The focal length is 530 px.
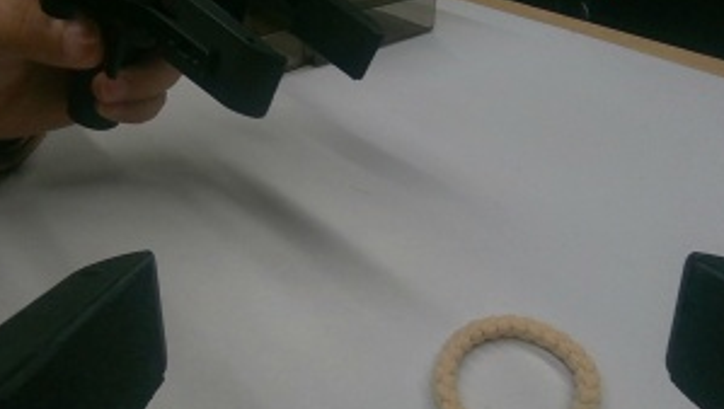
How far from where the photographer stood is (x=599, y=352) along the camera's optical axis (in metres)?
0.191

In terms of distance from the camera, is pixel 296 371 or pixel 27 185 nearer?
pixel 296 371

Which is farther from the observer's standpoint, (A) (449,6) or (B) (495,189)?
(A) (449,6)

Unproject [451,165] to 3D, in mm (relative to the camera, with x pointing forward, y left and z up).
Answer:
(301, -51, 22)

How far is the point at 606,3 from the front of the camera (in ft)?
6.935

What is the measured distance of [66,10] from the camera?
210 mm

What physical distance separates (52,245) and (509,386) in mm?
206

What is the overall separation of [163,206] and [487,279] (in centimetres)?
16.2

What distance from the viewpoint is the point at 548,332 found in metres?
0.190

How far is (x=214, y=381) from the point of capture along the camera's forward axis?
180 mm

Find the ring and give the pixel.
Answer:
[516,400]

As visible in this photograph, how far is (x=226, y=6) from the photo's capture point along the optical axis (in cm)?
23.8

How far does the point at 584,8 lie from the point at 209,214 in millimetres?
2213

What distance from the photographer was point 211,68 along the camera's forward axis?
17.0 cm

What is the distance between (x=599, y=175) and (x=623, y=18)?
2100mm

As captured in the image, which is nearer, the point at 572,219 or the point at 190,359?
the point at 190,359

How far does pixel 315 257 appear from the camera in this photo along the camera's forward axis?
23.4 centimetres

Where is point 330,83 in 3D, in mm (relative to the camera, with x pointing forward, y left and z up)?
(393, 23, 89)
